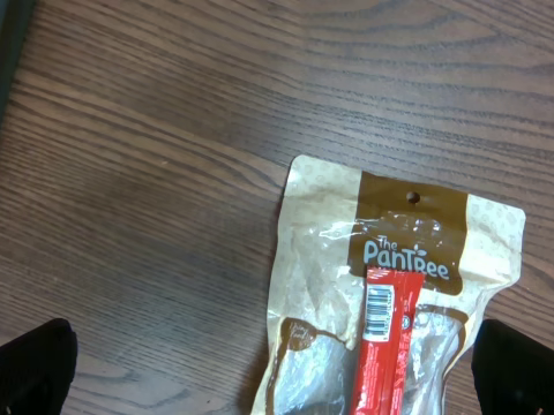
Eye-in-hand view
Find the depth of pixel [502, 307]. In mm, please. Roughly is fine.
~252 mm
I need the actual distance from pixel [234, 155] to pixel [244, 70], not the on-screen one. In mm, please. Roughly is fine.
~51 mm
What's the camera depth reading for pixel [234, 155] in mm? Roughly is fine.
~231 mm
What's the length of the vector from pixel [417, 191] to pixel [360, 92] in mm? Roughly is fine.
~70 mm
